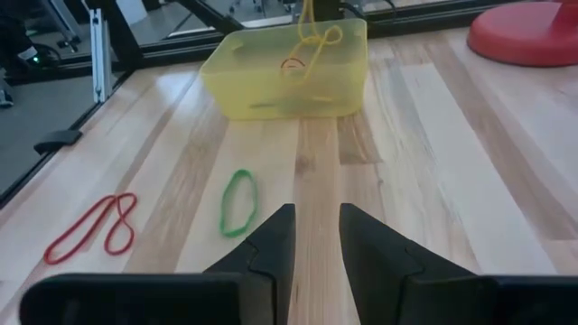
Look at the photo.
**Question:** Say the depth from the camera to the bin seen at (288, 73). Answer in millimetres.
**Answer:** 310mm.

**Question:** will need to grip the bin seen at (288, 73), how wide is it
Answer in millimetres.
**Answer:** 181mm.

